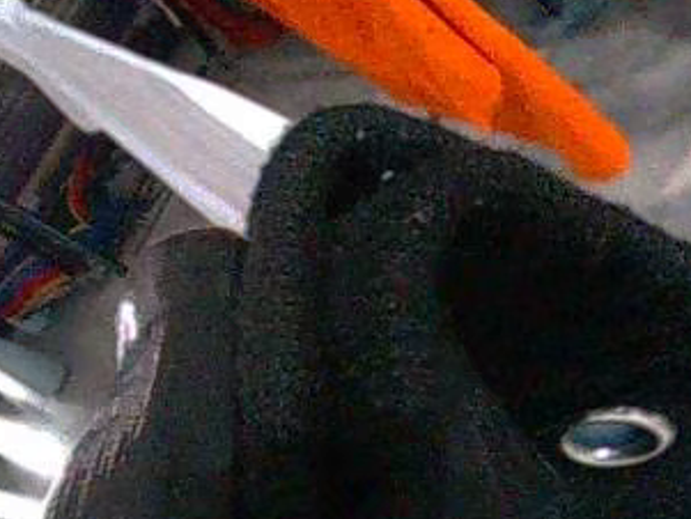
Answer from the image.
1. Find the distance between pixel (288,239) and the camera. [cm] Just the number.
7.1
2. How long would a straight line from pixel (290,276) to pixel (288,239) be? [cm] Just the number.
0.3
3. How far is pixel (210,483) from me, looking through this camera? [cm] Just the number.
6.2
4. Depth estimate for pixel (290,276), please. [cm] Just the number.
7.0
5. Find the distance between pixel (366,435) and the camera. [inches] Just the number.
2.5
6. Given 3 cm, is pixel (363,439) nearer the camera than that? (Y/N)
N
